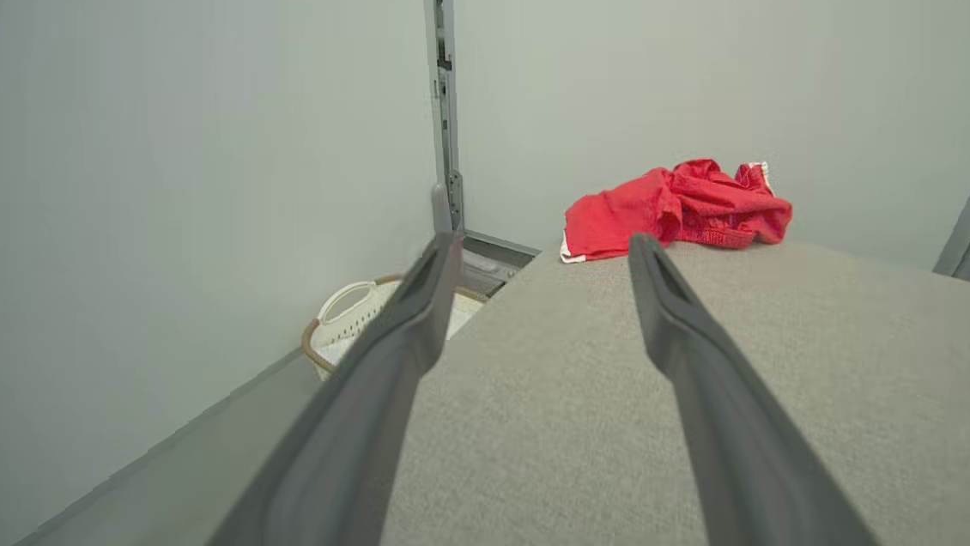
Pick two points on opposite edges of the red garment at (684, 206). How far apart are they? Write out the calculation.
Actual size ≈ 24.8 cm
Edges: (565, 215), (783, 199)
Size in pixels = √((783 − 565)² + (215 − 199)²) = 219 px
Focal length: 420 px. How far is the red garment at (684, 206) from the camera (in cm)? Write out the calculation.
Depth = focal length × actual size / size in pixels = 420 × 24.8 / 219 = 47.6 cm
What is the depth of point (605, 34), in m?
0.766
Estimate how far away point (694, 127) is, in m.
0.759
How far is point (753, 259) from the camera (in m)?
0.440
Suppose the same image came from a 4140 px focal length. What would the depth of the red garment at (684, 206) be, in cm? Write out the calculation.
Depth = focal length × actual size / size in pixels = 4140 × 24.8 / 219 = 468.8 cm
